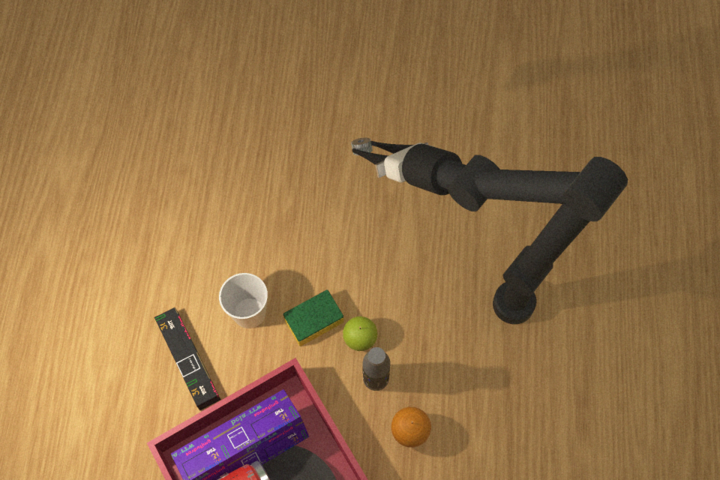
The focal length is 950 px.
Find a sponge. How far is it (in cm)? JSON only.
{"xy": [313, 317], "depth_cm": 179.0}
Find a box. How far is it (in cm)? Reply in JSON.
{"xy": [243, 440], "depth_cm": 164.2}
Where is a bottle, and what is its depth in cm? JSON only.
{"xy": [376, 369], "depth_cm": 166.0}
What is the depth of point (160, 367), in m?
1.79
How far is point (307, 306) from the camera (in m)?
1.80
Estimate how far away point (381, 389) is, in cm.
177.2
